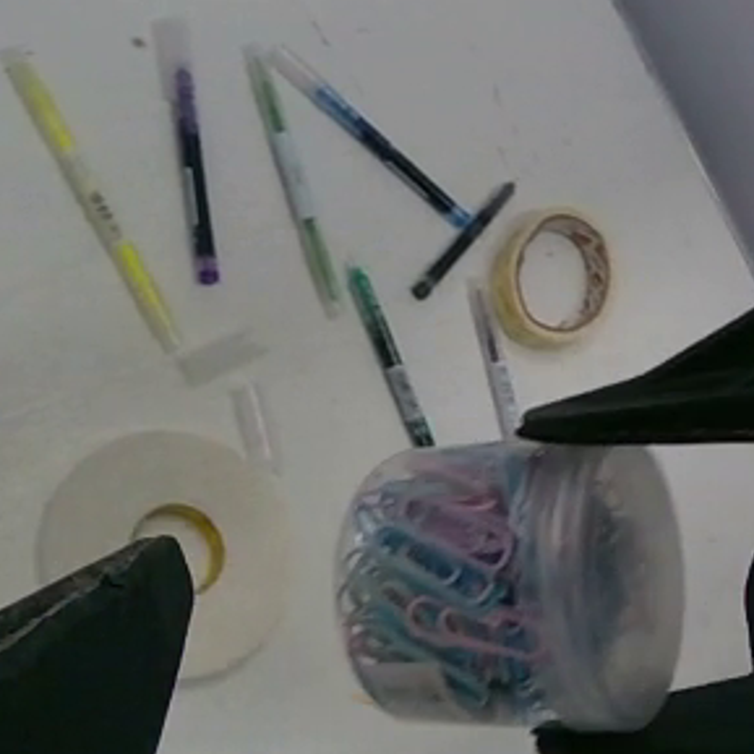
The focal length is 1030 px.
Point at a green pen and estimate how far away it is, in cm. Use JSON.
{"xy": [272, 113], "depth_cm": 54.5}
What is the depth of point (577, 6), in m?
0.733
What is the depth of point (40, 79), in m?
0.470
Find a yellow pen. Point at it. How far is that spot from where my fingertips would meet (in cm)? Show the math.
Where the fingertips would meet: pixel (462, 563), depth ≈ 14.9 cm
Yellow pen: pixel (40, 105), depth ≈ 46.6 cm
Forward = object depth - fingertip depth = 46.6 - 14.9 = 31.7 cm
Right of the fingertips ≈ -20.5 cm
Down from the fingertips ≈ -17.4 cm
Distance = sqrt(forward^2 + right^2 + down^2) = sqrt(31.7^2 + (-20.5)^2 + (-17.4)^2) = 41.6 cm
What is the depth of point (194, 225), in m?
0.498
